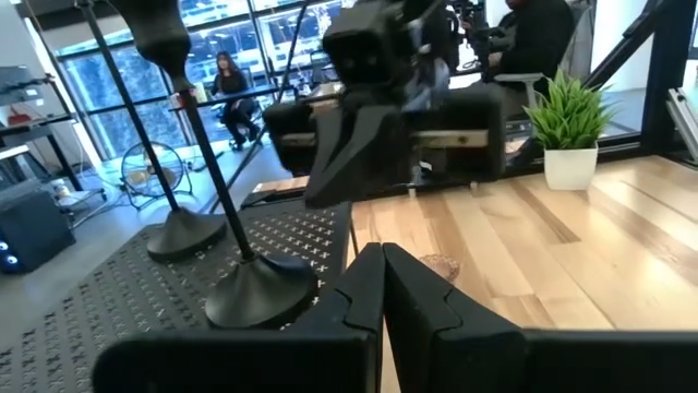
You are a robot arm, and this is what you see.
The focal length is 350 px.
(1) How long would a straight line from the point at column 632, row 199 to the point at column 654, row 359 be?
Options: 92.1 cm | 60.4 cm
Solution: 60.4 cm
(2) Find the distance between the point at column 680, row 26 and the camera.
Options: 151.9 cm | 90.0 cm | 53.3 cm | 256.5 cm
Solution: 53.3 cm
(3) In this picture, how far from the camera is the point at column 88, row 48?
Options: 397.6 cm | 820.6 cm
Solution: 397.6 cm
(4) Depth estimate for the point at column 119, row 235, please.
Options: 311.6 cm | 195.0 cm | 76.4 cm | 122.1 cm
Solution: 311.6 cm
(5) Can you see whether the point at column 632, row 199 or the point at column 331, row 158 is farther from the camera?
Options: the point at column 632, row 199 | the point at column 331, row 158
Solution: the point at column 632, row 199
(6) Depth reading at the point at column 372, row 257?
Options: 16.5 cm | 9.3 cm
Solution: 9.3 cm
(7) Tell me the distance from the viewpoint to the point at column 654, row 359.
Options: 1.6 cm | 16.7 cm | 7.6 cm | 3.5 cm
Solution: 3.5 cm
